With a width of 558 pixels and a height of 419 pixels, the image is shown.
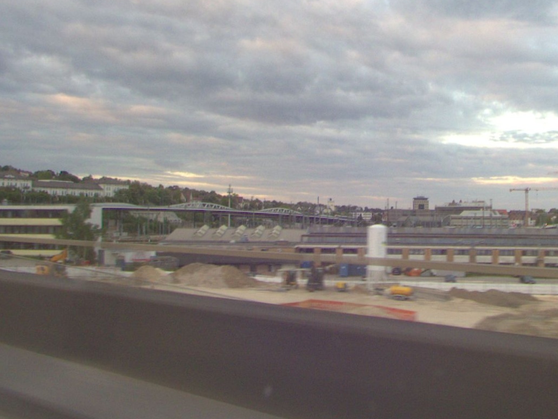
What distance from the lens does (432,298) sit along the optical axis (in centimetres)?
6687

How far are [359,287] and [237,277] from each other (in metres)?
17.9

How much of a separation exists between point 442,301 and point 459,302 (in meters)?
2.26

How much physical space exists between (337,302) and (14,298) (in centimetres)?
5497

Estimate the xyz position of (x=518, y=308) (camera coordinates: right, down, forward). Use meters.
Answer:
(32.97, 13.03, 69.64)

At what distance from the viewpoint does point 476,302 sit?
65117 mm

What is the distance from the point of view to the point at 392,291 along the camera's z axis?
219 feet

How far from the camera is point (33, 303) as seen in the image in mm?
5342

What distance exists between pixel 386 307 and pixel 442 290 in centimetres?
1906

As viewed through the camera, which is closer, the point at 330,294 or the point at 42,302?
the point at 42,302

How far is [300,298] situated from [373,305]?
13.5m

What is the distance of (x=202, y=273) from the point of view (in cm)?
7987

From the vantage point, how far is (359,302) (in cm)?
6423

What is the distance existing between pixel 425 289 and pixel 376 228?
35.2 ft

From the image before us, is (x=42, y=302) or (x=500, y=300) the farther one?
(x=500, y=300)

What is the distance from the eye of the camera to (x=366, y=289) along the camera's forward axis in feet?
240

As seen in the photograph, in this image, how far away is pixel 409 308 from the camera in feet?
199

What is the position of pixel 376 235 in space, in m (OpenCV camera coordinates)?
(13.83, 3.48, 73.81)

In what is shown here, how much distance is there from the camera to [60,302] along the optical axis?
5.07 m

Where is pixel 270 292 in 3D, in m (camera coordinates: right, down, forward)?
(-0.75, 10.69, 72.71)
